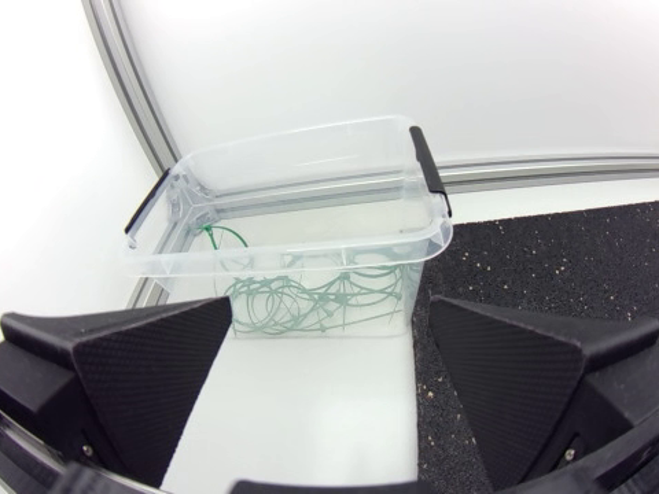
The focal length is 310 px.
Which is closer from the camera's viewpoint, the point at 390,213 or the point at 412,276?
the point at 412,276

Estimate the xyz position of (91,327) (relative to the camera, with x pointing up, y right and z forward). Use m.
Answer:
(-0.018, -0.050, 0.051)

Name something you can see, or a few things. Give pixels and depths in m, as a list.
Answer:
- bin (301,206): 0.507 m

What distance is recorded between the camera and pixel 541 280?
31.2 cm

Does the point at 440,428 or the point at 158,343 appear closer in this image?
the point at 158,343

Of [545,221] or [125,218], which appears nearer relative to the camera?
[545,221]

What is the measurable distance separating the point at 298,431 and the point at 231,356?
12.6cm

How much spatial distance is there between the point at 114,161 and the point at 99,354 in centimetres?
45.1

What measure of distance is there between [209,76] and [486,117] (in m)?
0.435

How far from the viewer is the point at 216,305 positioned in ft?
0.313

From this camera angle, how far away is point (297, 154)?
341mm

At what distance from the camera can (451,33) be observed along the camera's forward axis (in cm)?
32.6

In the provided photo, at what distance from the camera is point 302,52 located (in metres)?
0.368

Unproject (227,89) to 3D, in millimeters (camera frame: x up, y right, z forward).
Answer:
(237, -157, 413)

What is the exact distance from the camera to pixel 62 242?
0.278 m

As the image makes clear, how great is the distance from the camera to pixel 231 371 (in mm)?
333

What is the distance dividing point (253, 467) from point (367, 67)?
50.5 cm

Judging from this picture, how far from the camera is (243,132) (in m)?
0.466
